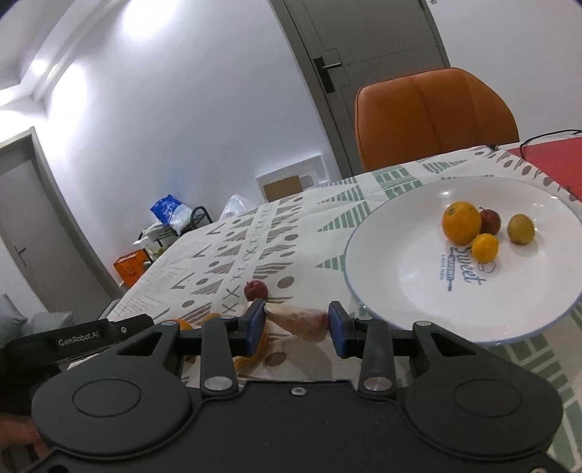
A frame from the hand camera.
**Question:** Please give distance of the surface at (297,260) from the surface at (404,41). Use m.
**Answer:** 1.63

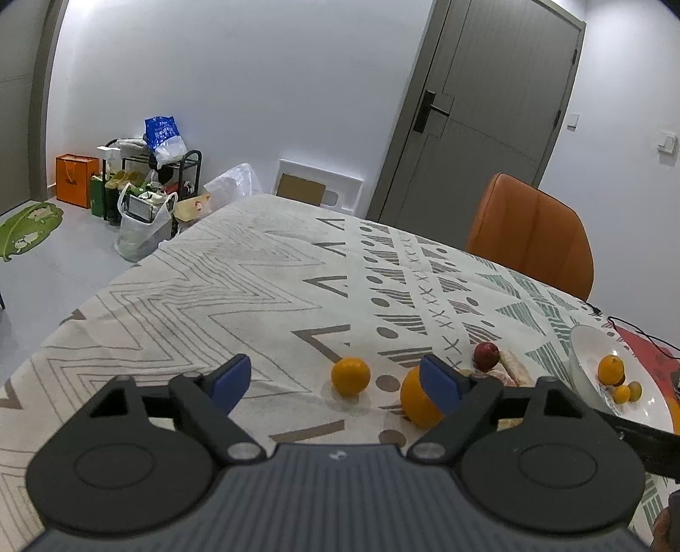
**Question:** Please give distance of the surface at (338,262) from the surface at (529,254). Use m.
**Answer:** 0.68

